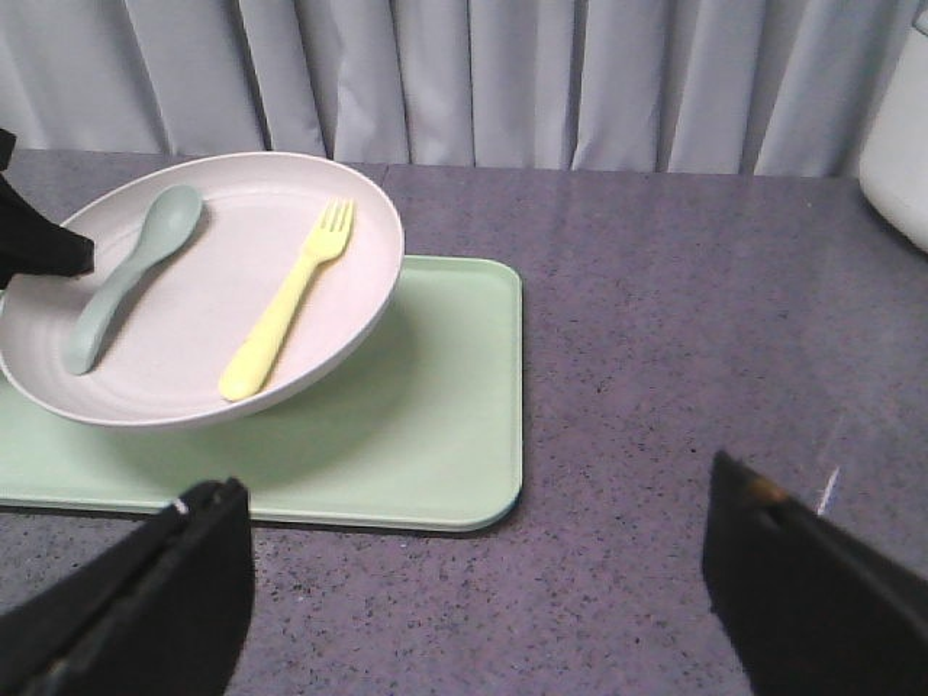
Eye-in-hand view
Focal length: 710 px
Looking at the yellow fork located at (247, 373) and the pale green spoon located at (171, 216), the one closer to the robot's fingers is the yellow fork.
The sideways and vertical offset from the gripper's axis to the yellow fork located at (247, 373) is 12.2 cm left and 8.9 cm down.
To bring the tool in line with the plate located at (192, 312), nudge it left.
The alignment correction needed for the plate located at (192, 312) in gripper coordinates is 16.7 cm left and 7.1 cm down.
